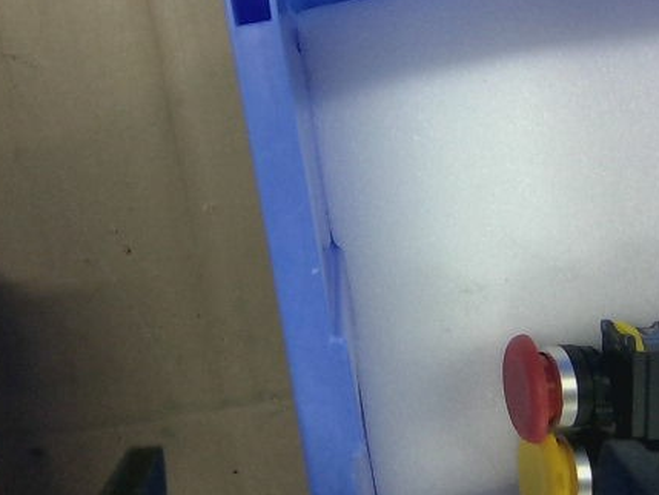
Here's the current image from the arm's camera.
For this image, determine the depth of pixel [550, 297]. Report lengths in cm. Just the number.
26.6

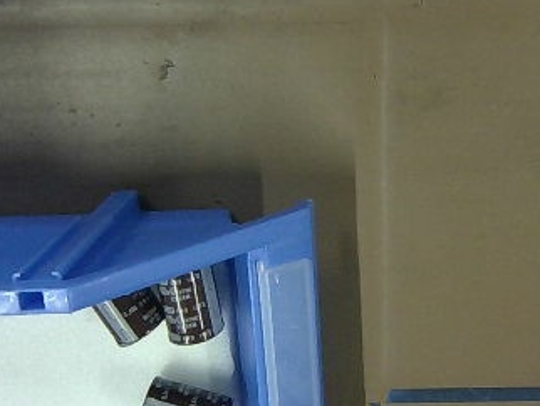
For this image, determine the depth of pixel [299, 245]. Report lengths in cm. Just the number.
37.2

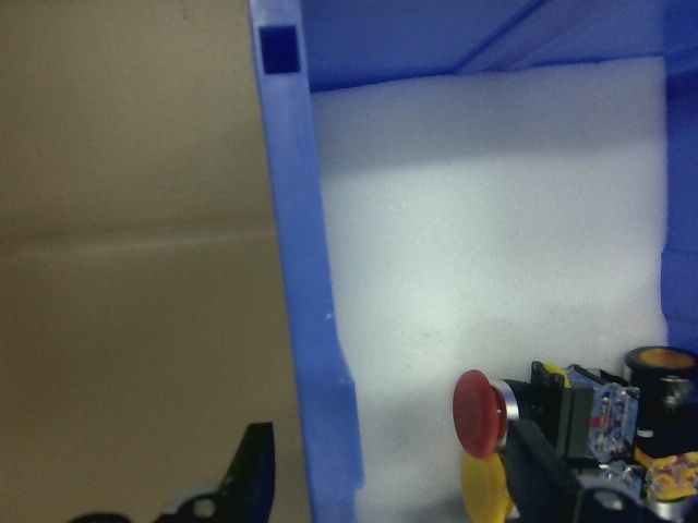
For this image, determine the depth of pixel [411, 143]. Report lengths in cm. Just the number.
23.0

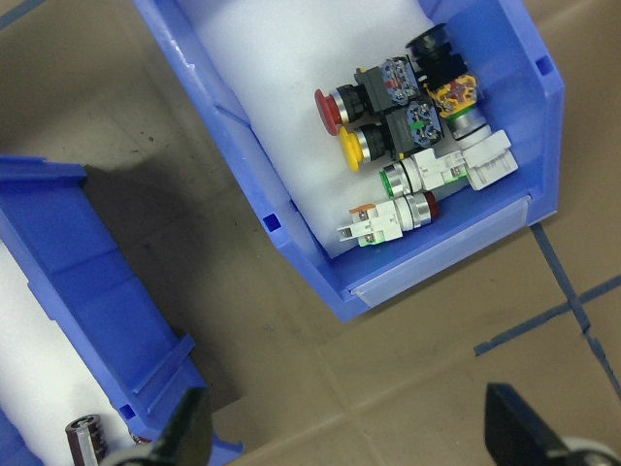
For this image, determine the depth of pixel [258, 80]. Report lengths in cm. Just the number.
37.7

